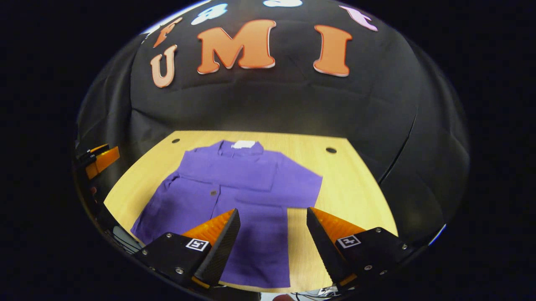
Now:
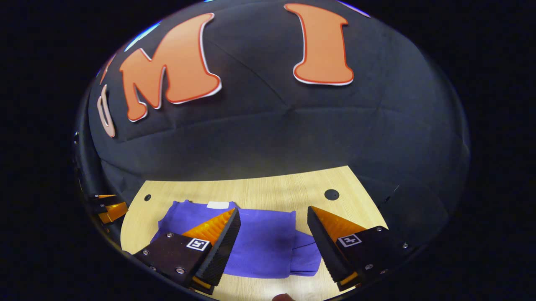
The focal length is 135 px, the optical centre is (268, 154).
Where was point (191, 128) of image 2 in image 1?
[246, 85]
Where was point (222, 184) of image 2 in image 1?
[249, 134]
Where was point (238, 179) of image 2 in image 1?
[262, 132]
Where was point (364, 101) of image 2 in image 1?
[357, 88]
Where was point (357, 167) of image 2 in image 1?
[354, 141]
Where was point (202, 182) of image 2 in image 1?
[232, 132]
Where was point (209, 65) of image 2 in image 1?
[270, 52]
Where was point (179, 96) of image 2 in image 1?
[247, 64]
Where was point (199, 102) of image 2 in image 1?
[258, 69]
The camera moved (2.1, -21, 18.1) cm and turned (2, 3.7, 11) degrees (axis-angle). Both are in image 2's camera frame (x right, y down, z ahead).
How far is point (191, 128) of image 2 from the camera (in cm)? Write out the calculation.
In image 1: (246, 85)
Lens distortion: too large to triangulate
Depth by eye ≈ 31.3 cm
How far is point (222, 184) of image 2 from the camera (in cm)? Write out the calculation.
In image 1: (249, 134)
Lens distortion: too large to triangulate
Depth by eye ≈ 51.7 cm
